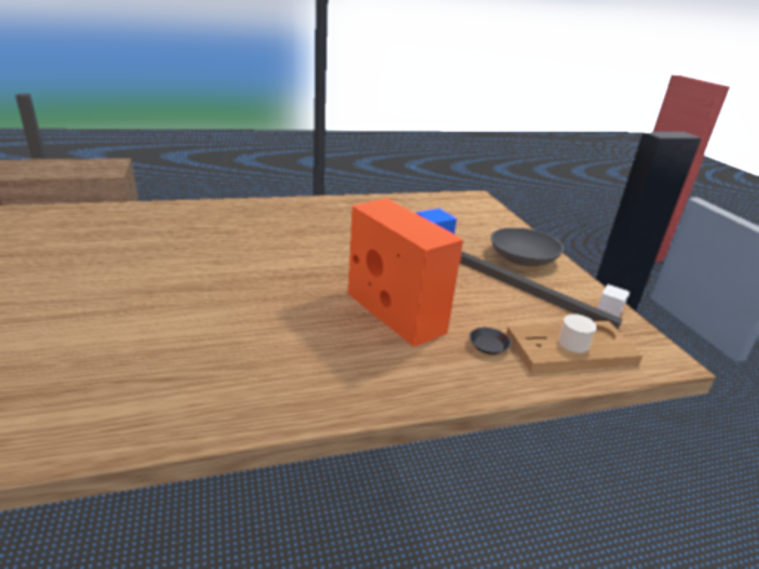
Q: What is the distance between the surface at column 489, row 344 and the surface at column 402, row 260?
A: 0.162 m
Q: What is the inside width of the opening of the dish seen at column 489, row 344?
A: 0.051 m
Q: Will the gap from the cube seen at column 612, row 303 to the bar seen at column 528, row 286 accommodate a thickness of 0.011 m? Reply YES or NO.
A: YES
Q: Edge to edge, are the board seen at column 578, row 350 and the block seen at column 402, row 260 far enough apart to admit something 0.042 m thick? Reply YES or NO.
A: YES
